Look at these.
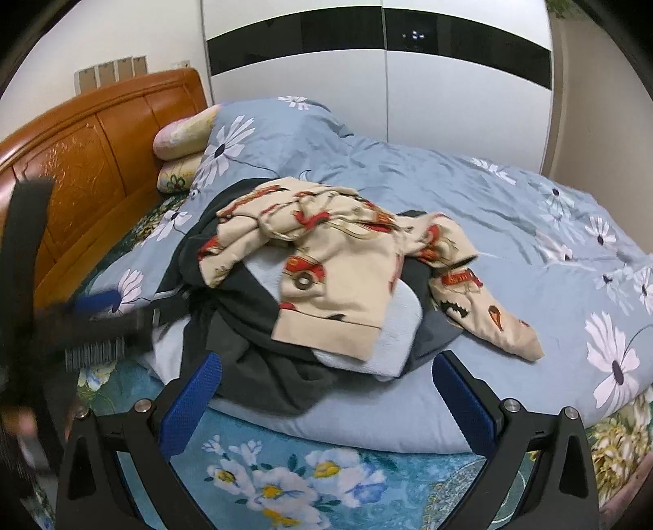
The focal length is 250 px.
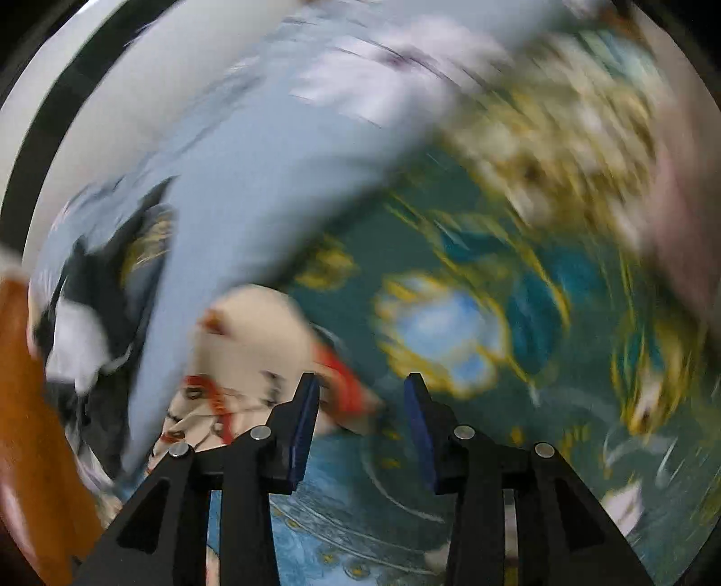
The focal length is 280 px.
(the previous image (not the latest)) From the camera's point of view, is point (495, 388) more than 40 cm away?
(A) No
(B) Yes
(A)
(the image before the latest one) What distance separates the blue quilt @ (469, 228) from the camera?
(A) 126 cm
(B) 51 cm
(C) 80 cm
(B)
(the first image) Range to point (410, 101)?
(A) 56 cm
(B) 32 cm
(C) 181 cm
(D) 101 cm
(D)
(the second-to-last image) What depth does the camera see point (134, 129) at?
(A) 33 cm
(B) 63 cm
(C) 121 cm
(B)
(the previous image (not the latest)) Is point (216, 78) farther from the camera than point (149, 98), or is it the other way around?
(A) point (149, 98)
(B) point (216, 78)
(B)
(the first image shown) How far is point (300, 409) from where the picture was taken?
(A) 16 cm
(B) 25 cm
(B)
